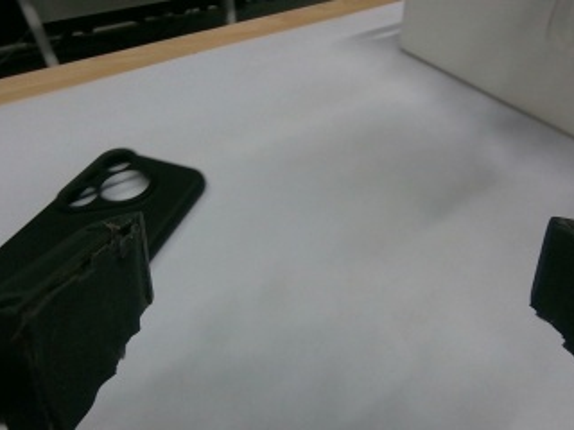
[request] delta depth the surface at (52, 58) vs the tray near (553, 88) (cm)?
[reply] 117.2 centimetres
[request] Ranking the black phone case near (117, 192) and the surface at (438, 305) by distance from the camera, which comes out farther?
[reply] The black phone case near (117, 192)
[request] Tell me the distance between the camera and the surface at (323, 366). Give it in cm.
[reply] 17.9 centimetres
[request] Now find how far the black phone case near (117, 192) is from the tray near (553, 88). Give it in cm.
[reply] 33.5 centimetres
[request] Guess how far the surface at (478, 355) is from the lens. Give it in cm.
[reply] 18.2 centimetres
